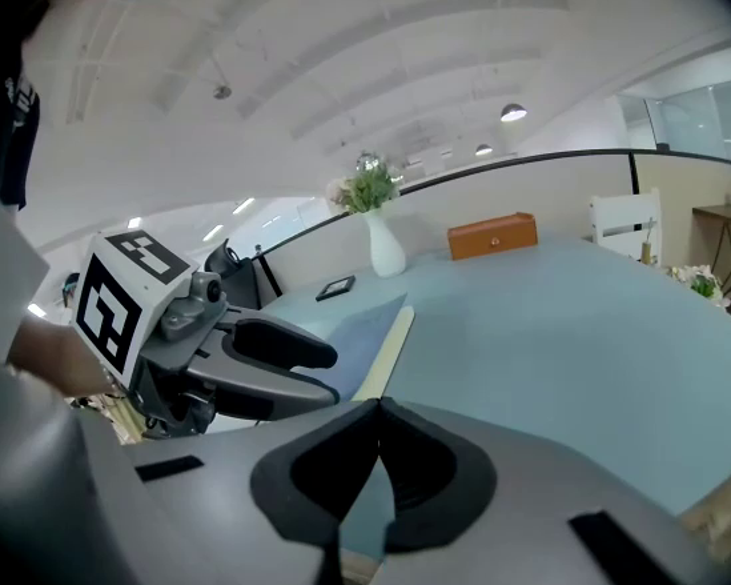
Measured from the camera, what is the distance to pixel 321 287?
0.814 metres

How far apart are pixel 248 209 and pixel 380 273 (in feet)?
17.866

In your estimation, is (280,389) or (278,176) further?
(278,176)

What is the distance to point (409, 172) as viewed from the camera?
550.0 cm

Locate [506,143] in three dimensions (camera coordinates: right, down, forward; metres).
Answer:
(3.534, -3.911, 3.795)

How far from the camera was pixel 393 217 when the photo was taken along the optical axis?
74.0cm

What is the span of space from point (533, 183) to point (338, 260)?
0.823 m

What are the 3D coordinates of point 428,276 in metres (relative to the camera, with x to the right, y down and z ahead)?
(0.156, -0.041, 0.486)

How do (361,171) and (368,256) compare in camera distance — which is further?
(368,256)

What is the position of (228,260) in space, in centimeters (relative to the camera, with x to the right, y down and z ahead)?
(-69.9, -16.5, 92.7)

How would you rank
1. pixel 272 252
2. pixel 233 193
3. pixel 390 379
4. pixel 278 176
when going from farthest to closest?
pixel 278 176, pixel 233 193, pixel 272 252, pixel 390 379

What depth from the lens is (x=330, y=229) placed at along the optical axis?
84.3 centimetres

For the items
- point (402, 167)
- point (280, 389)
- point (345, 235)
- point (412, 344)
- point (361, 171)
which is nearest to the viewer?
point (280, 389)

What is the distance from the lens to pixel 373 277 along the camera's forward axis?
65.0cm

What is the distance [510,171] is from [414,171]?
19.468 feet

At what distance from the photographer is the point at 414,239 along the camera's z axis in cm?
74.3

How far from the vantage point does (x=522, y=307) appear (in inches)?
9.18

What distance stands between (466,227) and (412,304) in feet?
1.195

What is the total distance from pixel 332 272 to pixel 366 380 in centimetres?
74.6

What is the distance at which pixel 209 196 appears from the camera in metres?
2.239

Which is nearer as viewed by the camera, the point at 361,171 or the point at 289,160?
the point at 361,171

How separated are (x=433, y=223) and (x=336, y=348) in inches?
23.59

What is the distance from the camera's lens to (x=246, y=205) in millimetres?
4555
